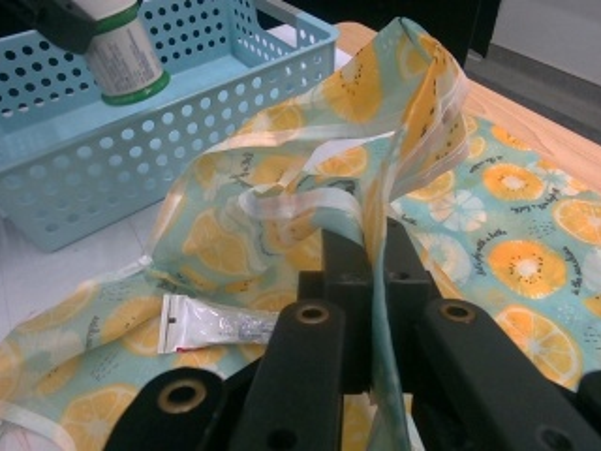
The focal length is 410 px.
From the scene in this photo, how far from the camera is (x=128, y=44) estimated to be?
20.1 cm

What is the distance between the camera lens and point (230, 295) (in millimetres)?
252

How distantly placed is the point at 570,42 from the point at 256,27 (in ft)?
4.983

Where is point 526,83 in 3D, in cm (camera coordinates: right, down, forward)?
(91.4, -57.3, 159.1)

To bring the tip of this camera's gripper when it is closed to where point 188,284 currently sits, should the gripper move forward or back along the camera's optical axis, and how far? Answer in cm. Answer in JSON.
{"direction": "forward", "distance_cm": 14.6}

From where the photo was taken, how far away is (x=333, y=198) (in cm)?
12.0

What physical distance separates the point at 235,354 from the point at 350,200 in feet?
0.523

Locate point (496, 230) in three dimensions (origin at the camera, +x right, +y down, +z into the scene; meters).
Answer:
(0.140, 0.003, 0.283)

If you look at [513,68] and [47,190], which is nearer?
[47,190]

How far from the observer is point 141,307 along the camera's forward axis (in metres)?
0.254

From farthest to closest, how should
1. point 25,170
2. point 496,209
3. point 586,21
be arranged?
point 586,21 → point 496,209 → point 25,170

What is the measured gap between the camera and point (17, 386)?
0.767 ft

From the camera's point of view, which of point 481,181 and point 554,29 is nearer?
point 481,181

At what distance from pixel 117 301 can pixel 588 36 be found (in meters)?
1.756

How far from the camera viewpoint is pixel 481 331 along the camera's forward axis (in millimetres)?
65

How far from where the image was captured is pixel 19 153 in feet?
1.312

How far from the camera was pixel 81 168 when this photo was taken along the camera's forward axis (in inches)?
11.00

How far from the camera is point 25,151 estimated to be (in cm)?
40.1

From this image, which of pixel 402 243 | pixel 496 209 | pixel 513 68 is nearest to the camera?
pixel 402 243

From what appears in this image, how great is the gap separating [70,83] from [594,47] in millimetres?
1669

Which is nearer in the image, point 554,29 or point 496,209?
point 496,209

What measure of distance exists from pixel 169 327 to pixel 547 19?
1.807 metres

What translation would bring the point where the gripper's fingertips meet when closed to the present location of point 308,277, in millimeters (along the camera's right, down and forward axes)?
(-13, 5, -20)

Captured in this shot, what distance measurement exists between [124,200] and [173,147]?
55 mm

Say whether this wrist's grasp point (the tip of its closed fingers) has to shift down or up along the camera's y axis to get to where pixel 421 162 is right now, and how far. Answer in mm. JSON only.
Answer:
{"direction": "up", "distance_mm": 26}

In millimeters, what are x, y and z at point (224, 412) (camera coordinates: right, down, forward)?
(-10, 26, 57)

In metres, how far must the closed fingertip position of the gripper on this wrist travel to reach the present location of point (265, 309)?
0.142
